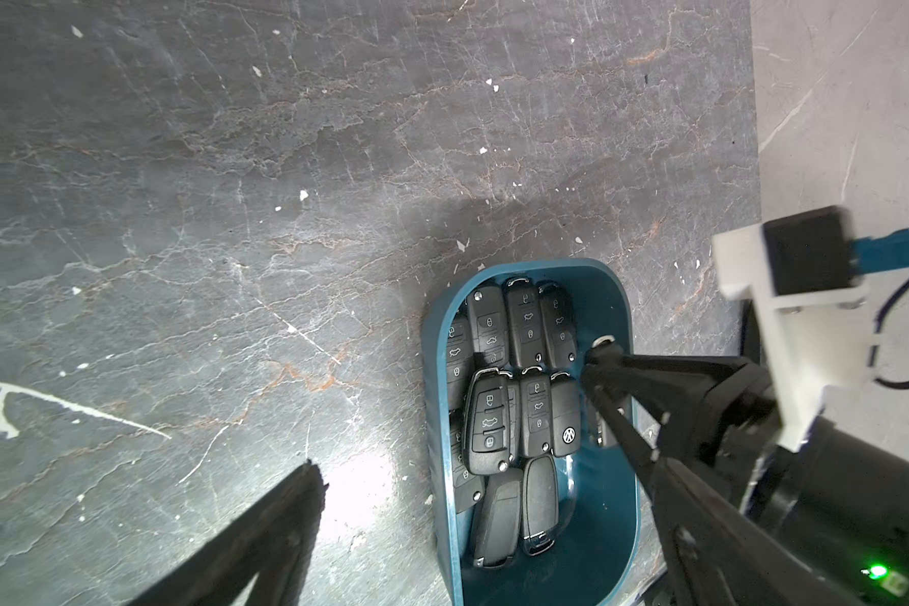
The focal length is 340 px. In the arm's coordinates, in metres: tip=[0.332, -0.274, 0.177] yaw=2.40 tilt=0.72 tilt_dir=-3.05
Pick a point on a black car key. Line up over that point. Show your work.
Black car key: pixel (486, 308)
Spot straight below the gripper: (367, 381)
Error right in the image ≈ 0.082 m
Error up in the image ≈ 0.047 m
Image right, in the arm's axes = (cos(yaw), sin(yaw)) = (cos(2.40), sin(2.40)) = (-0.737, 0.675)
Image up, in the arm's axes = (-sin(yaw), cos(yaw)) = (-0.675, -0.737)
Move = error right × image right + error up × image up = 0.082 × (-0.737, 0.675) + 0.047 × (-0.675, -0.737) = (-0.092, 0.021) m
Target = tip + move = (0.332, -0.274) + (-0.092, 0.021) = (0.240, -0.253) m
Distance to move = √((-0.092)² + 0.021²) = 0.094 m
Lined up before moving (within 0.02 m)? 0.094 ≥ 0.02, so no
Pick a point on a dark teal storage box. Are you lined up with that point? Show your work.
Dark teal storage box: pixel (571, 578)
Spot straight below the gripper: (367, 381)
Error right in the image ≈ 0.153 m
Error up in the image ≈ -0.155 m
Image right, in the arm's axes = (cos(yaw), sin(yaw)) = (cos(2.40), sin(2.40)) = (-0.737, 0.675)
Image up, in the arm's axes = (-sin(yaw), cos(yaw)) = (-0.675, -0.737)
Move = error right × image right + error up × image up = 0.153 × (-0.737, 0.675) + (-0.155) × (-0.675, -0.737) = (-0.008, 0.218) m
Target = tip + move = (0.332, -0.274) + (-0.008, 0.218) = (0.324, -0.056) m
Distance to move = √((-0.008)² + 0.218²) = 0.218 m
Lined up (within 0.02 m)? 0.218 ≥ 0.02, so no
